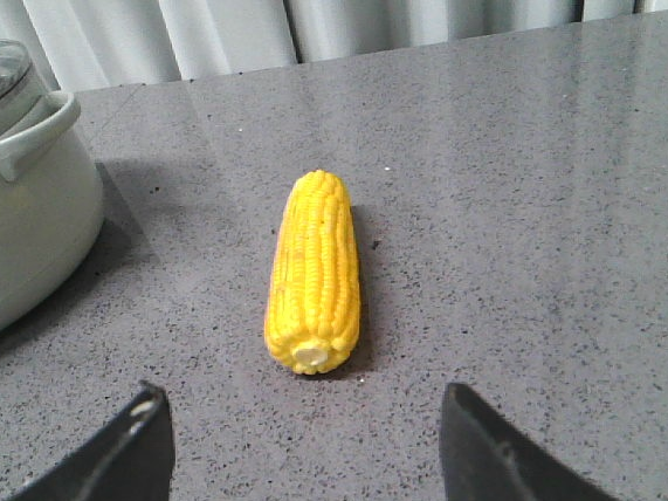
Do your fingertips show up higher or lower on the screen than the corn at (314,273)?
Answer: Lower
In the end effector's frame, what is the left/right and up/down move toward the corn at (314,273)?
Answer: 0.7 cm right, then 3.8 cm down
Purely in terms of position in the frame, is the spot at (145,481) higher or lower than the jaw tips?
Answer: Lower
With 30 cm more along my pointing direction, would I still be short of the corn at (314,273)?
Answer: No
